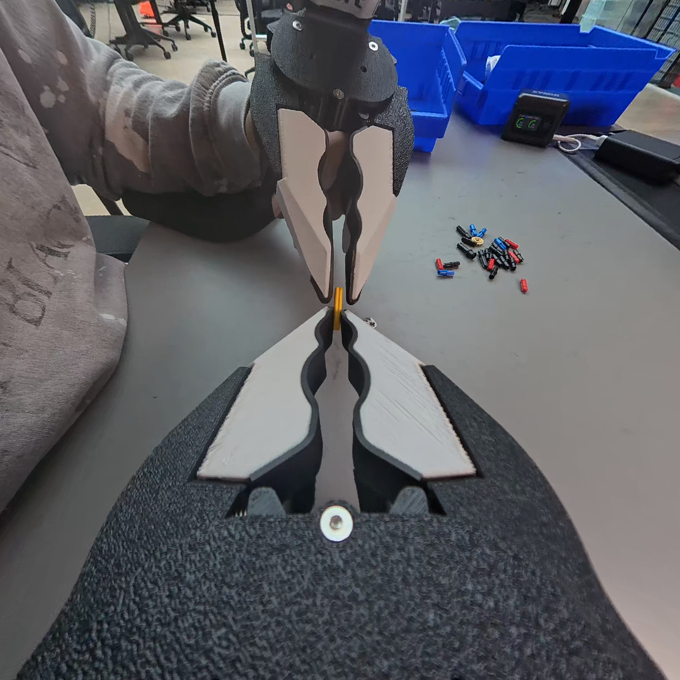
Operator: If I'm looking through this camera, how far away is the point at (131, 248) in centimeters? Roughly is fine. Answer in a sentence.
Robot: The range from the camera to the point at (131, 248) is 35 centimetres.
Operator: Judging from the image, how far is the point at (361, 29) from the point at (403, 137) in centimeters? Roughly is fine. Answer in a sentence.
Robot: Between the point at (361, 29) and the point at (403, 137), the distance is 7 centimetres.
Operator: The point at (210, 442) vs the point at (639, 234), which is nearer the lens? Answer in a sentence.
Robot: Between the point at (210, 442) and the point at (639, 234), the one more in the foreground is the point at (210, 442).
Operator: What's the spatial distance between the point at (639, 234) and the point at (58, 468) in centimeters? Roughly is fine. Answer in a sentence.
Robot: Measured point to point, the point at (639, 234) and the point at (58, 468) are 57 centimetres apart.
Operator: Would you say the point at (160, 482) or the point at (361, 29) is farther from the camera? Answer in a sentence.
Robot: Checking the point at (160, 482) against the point at (361, 29), the farther from the camera turns out to be the point at (361, 29).
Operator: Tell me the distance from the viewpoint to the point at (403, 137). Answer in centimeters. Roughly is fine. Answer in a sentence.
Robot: In this image, the depth of the point at (403, 137) is roughly 17 centimetres.
